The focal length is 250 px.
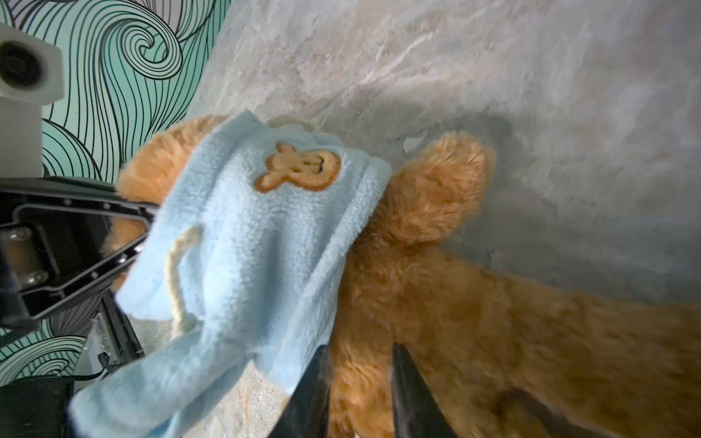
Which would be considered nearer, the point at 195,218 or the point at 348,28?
the point at 195,218

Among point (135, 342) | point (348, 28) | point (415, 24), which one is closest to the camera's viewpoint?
point (415, 24)

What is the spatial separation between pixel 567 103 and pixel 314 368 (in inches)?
8.70

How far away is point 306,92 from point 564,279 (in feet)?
1.083

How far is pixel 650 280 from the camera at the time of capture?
129 millimetres

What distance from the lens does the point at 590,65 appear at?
0.541 ft

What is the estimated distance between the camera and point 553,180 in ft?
0.534

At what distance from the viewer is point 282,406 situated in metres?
0.247

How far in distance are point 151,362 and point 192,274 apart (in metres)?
0.034

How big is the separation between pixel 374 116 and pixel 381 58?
0.222 ft

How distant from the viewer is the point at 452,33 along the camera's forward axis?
0.231m

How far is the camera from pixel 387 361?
121 mm

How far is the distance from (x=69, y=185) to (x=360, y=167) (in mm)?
154

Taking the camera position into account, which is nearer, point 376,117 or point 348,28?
point 376,117

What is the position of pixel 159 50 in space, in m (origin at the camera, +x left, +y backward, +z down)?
(0.404, -0.542, -0.336)

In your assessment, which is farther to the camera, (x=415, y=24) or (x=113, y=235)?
(x=415, y=24)

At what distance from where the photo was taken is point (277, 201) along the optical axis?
10.7 cm

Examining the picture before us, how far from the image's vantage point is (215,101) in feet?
1.623

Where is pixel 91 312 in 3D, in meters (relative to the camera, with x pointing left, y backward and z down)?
(0.569, -0.575, 0.192)

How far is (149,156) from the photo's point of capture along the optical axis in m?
0.128

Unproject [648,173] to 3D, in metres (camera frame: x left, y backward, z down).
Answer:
(-0.174, -0.138, -0.025)

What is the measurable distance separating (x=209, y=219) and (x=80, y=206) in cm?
7.7

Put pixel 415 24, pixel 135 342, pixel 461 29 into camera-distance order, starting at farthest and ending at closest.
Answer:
1. pixel 135 342
2. pixel 415 24
3. pixel 461 29
